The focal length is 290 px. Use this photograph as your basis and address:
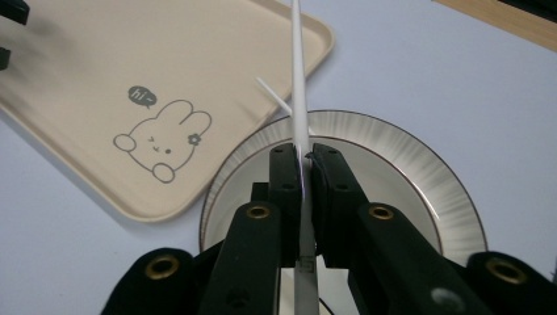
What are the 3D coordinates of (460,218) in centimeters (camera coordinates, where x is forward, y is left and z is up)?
(19.2, -12.4, -4.2)

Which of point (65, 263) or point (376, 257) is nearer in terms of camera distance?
point (376, 257)

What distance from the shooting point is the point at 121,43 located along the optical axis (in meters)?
0.297

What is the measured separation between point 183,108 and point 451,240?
23.7cm

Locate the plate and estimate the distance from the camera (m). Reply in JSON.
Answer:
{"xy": [421, 177], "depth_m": 0.213}

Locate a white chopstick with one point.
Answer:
(297, 79)

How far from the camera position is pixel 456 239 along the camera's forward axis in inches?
7.46

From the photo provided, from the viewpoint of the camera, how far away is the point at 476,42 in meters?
0.314

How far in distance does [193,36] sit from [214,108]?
10.2 cm

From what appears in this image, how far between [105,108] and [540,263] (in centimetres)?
37.2

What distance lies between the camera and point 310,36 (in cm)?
30.7

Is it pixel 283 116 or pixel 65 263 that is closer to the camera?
pixel 65 263

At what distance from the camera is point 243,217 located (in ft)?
0.229

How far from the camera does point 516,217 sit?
0.730 ft

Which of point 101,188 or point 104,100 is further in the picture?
point 104,100

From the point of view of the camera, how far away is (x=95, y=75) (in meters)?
0.276

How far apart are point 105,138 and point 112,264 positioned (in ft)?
0.351

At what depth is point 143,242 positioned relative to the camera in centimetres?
20.6

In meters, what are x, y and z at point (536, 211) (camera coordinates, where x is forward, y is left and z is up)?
(0.225, -0.205, -0.043)
